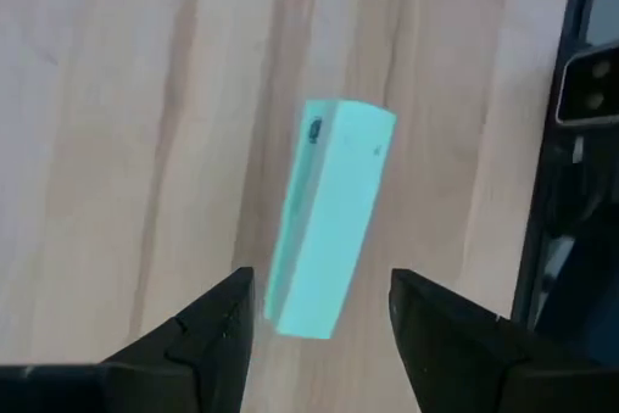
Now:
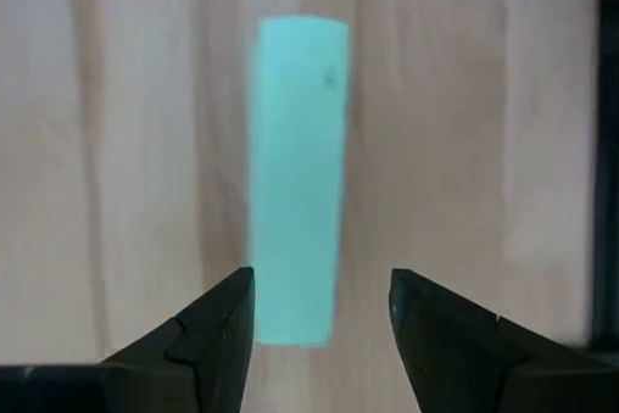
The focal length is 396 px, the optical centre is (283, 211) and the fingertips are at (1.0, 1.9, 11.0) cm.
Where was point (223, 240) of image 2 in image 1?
[254, 250]
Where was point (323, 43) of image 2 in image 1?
[378, 125]
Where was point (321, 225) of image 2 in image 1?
[349, 252]
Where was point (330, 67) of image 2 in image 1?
[379, 142]
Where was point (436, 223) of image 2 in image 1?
[413, 262]
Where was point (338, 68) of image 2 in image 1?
[383, 144]
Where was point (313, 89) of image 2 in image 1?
[364, 155]
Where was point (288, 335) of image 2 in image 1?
[303, 329]
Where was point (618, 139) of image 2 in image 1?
[544, 223]
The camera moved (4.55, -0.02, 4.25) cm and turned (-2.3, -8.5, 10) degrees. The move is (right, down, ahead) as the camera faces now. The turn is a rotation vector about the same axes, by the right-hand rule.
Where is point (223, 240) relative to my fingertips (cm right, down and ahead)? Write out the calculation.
In image 1: (254, 250)
Lens distortion: small
With the camera's turn undone = (254, 250) rotated by (2.3, 8.5, -10) degrees = (318, 233)
Disparity in x = 318 - 223 = 95 px
Pixels from centre = 318 - 283 = 35 px
Depth = (focal length × move right - pixels from centre × move ahead) / disparity = (396 × 4.55 - 35 × 4.25) / 95 = (1801.8 - 148.75) / 95 = 1653.05 / 95 = 17.4 cm
Right of the camera = (x - centre x) × depth / focal length = (223 - 283) × 17.4 / 396 = -2.6 cm
Down from the camera = (y - centre y) × depth / focal length = (240 - 211) × 17.4 / 396 = 1.3 cm
Offset = (right, down, depth) - fingertips = (-2.6, 1.3, 17.4) - (1.0, 1.9, 11.0) = (-3.6, -0.6, 6.4) cm
Is that point where the fingertips would close? no
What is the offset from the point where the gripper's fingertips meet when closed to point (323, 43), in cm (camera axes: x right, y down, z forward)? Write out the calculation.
In image 1: (378, 125)
Lens distortion: small
With the camera's turn undone = (378, 125) rotated by (2.3, 8.5, -10) degrees = (425, 82)
Disparity in x = 425 - 323 = 102 px
Pixels from centre = 425 - 283 = 142 px
Depth = (focal length × move right - pixels from centre × move ahead) / disparity = (396 × 4.55 - 142 × 4.25) / 102 = (1801.8 - 603.5) / 102 = 1198.3 / 102 = 11.7 cm
Right of the camera = (x - centre x) × depth / focal length = (323 - 283) × 11.7 / 396 = 1.2 cm
Down from the camera = (y - centre y) × depth / focal length = (43 - 211) × 11.7 / 396 = -5.0 cm
Offset = (right, down, depth) - fingertips = (1.2, -5.0, 11.7) - (1.0, 1.9, 11.0) = (0.2, -6.9, 0.7) cm
Is that point where the fingertips would close? no
